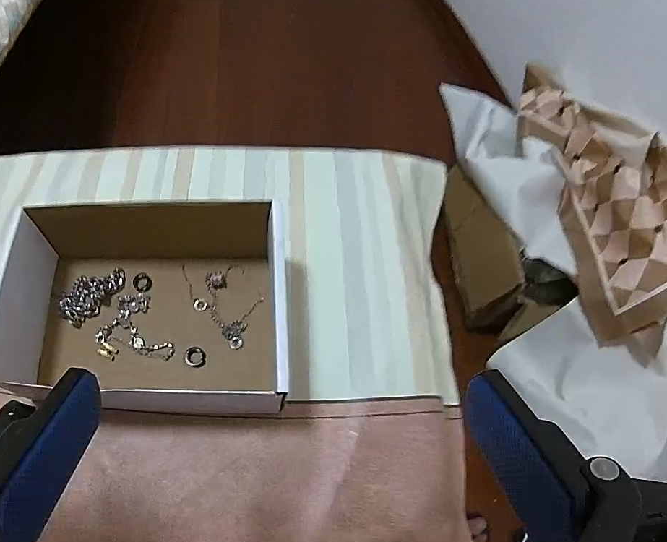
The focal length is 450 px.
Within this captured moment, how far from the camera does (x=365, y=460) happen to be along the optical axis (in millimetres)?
274

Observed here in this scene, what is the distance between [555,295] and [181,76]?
1.00 metres

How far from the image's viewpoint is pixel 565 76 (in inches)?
31.56

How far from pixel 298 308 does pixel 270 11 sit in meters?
1.25

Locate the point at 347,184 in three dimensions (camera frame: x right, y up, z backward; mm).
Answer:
(13, 73, -374)

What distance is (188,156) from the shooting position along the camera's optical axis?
1.194 feet

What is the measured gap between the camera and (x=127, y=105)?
0.96 meters

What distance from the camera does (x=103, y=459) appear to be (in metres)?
0.24

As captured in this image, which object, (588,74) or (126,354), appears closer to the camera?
(126,354)

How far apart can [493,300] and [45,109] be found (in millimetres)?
1131

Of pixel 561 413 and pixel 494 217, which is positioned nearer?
pixel 561 413

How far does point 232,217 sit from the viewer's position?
279 mm

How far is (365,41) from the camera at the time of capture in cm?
120.3

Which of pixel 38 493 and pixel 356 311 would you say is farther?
pixel 356 311

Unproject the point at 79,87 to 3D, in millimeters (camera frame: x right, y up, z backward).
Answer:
(-670, 488, -975)

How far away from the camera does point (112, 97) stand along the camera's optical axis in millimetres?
970

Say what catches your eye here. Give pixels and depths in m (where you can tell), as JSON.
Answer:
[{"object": "thin necklace", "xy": [233, 329]}, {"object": "open white cardboard box", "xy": [18, 305], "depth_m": 0.237}, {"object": "silver chain", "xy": [90, 298]}]

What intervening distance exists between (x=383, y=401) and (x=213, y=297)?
13.9 cm
